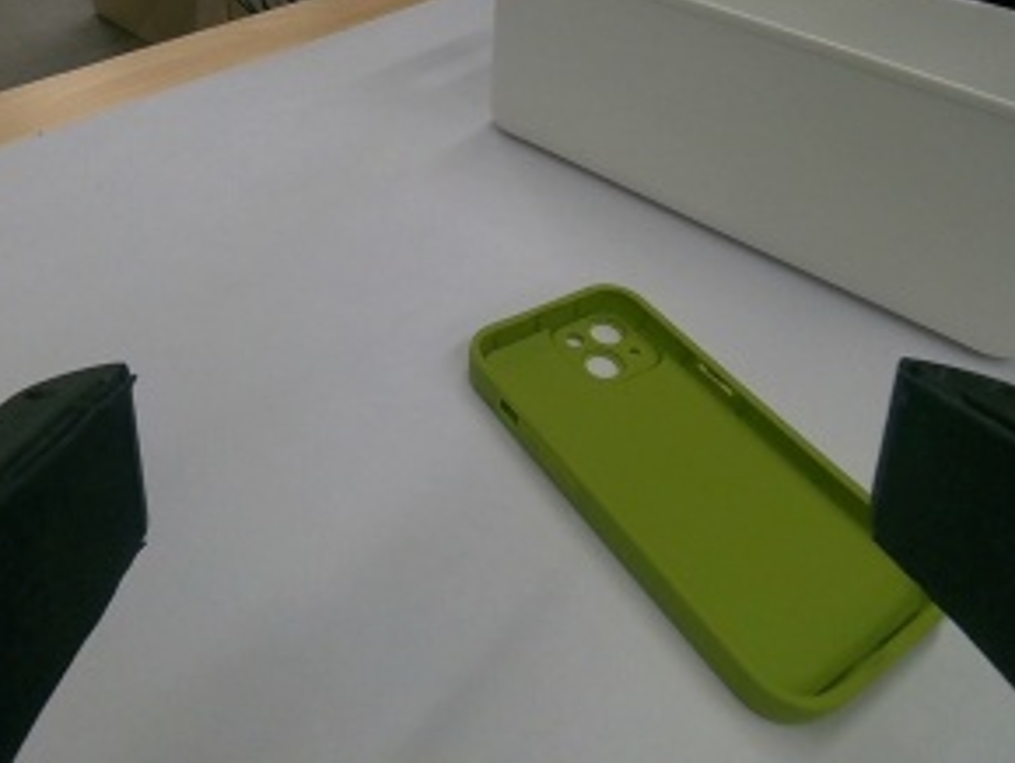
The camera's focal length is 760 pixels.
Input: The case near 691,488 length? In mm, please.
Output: 153 millimeters
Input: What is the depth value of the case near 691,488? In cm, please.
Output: 23.9 centimeters
